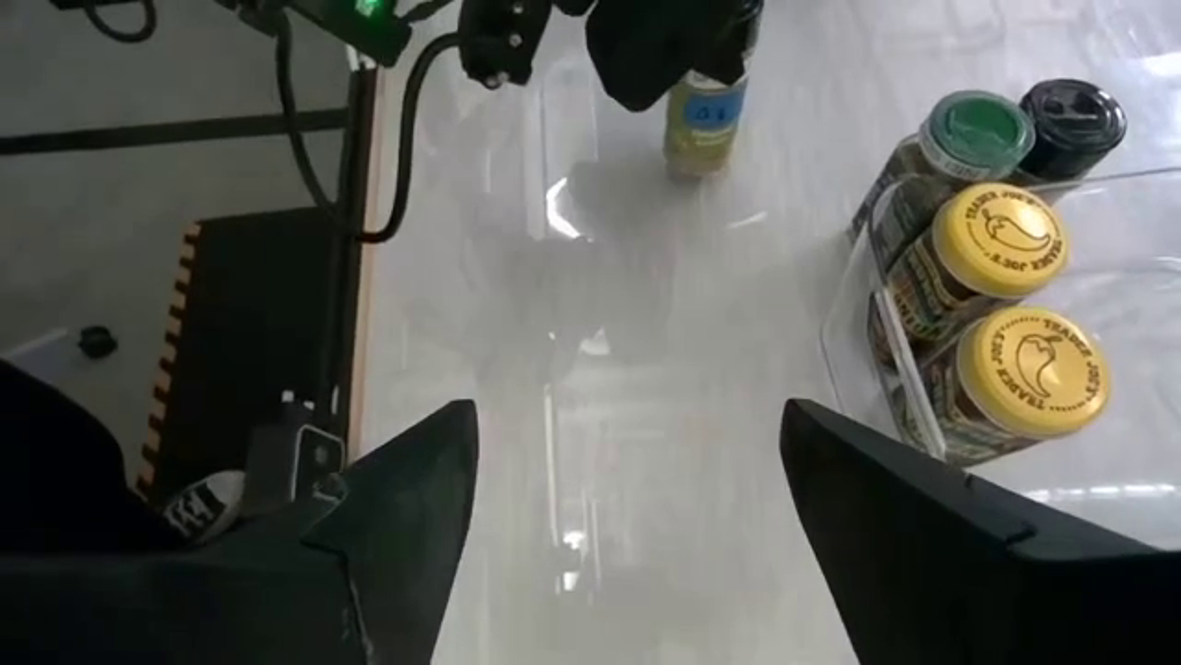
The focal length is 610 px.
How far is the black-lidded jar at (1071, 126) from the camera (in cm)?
29.0
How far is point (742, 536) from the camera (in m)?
0.309
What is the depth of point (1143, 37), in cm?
42.5
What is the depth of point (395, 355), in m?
0.361
